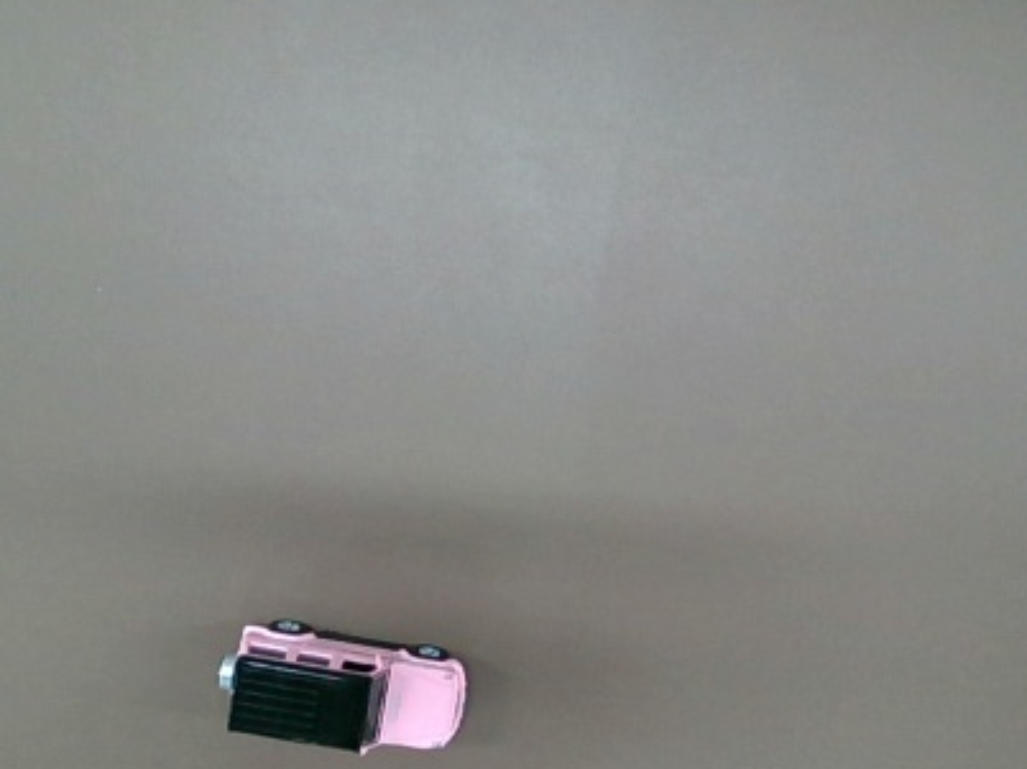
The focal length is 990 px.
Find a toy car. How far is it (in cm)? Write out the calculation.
Pixel: (312, 685)
Edge pixels: (219, 667), (463, 710)
Apparent size = sqrt((463 - 219)^2 + (710 - 667)^2) = 248 px
True size ≈ 13.3 cm
Depth = focal length * true size / apparent size = 990 * 13.3 / 248 = 53.1 cm
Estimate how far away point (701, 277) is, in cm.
54.5
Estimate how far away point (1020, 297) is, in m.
0.548
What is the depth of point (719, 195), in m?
0.540
